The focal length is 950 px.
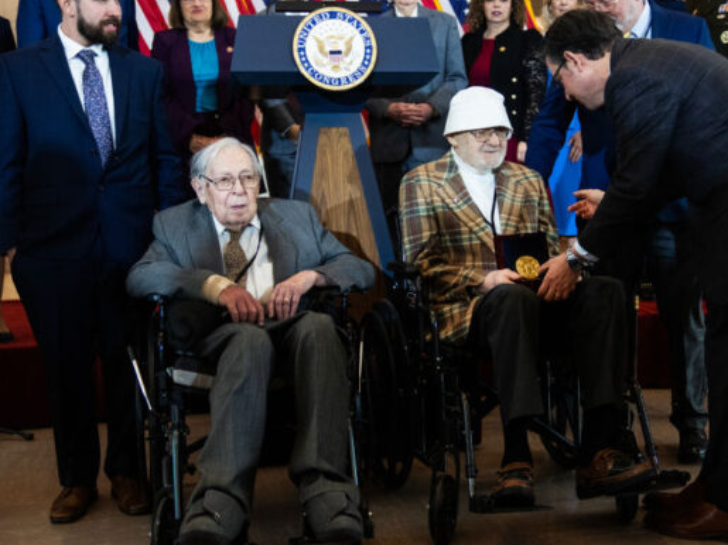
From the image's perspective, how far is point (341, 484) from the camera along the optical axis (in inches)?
91.9

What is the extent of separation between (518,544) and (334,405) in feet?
2.12

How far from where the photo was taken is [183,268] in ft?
8.94

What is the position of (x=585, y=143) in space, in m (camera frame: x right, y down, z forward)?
(0.81, -0.47, 3.45)

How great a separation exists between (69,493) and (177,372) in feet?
2.32

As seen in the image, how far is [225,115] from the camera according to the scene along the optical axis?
4.20 m

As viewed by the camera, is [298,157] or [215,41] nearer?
[298,157]

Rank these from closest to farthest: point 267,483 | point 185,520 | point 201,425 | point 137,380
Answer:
1. point 185,520
2. point 137,380
3. point 267,483
4. point 201,425

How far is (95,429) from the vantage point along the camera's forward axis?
2979 mm

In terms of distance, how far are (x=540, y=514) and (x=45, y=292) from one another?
62.9 inches

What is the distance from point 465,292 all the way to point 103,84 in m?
1.29

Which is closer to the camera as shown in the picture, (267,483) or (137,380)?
(137,380)

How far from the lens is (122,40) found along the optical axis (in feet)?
14.2

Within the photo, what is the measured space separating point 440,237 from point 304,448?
0.98m

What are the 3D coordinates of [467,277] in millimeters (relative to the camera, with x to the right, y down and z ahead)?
(320, 15, 2942)

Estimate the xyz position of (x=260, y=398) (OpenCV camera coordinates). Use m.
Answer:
(-0.26, 0.32, 2.39)

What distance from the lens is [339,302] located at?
2727 millimetres

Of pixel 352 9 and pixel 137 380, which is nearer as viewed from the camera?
pixel 137 380

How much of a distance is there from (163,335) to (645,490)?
1311 mm

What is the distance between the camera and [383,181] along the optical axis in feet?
13.4

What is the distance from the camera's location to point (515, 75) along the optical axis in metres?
4.46

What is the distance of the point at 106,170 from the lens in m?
2.88

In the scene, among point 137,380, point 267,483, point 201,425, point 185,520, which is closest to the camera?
point 185,520
